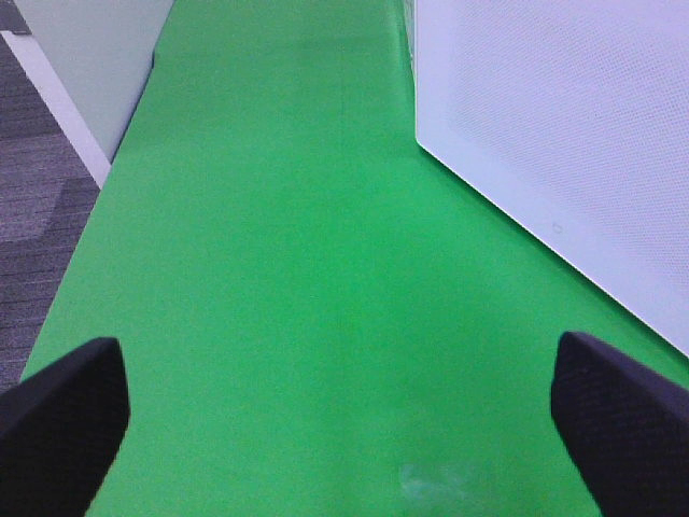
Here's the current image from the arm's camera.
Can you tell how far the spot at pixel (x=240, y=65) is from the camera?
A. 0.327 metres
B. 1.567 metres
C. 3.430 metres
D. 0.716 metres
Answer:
D. 0.716 metres
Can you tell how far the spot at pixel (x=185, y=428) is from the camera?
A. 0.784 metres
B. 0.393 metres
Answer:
B. 0.393 metres
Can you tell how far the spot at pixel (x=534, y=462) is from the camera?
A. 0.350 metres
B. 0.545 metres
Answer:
A. 0.350 metres
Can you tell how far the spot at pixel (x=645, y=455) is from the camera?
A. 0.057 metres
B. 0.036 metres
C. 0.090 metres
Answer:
C. 0.090 metres
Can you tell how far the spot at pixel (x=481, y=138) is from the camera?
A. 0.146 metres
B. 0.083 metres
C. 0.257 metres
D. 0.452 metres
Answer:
D. 0.452 metres
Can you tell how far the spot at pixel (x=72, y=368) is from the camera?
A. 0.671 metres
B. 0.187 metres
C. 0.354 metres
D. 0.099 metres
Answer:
D. 0.099 metres
